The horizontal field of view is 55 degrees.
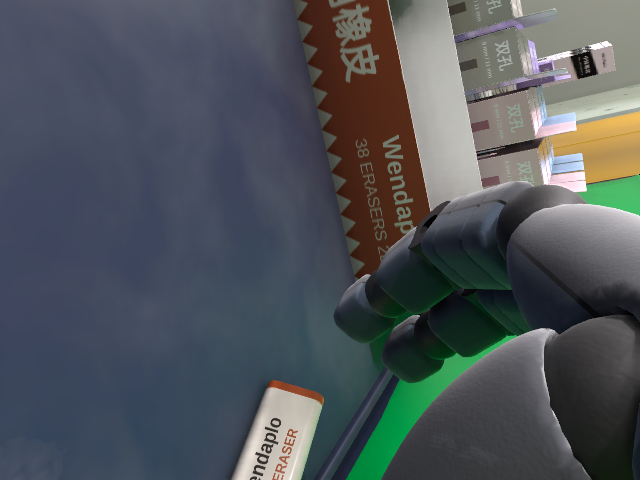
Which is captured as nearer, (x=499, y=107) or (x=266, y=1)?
(x=266, y=1)

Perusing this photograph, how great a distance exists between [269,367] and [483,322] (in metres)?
0.079

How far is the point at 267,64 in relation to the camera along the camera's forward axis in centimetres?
23.8

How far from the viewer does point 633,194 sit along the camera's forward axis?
0.585m

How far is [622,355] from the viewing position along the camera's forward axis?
66 mm

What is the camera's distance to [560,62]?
129.4 centimetres

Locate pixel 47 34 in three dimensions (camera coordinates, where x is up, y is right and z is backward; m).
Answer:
(0.047, -0.062, -0.139)

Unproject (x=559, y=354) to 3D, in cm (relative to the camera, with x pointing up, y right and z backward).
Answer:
(-1.3, 2.8, -7.1)

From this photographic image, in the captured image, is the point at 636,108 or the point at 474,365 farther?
the point at 636,108

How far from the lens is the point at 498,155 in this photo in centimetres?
45.4

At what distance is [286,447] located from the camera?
0.182m

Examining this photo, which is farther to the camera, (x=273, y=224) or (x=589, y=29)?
(x=589, y=29)

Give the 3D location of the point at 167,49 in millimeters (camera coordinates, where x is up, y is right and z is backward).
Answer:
(56, -45, -180)

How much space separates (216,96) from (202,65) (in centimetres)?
1.1

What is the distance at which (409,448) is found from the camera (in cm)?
8.0

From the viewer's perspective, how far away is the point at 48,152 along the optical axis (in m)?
0.135

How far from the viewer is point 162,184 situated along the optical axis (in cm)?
16.9

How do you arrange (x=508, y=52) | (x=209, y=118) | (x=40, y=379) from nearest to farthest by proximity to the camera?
(x=40, y=379)
(x=209, y=118)
(x=508, y=52)

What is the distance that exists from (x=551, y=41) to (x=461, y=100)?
9.497 ft

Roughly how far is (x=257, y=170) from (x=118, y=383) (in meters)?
0.099

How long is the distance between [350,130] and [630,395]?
220 millimetres

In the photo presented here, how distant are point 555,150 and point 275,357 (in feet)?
3.266

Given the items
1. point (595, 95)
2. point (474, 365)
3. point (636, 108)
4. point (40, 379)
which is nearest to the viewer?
point (474, 365)
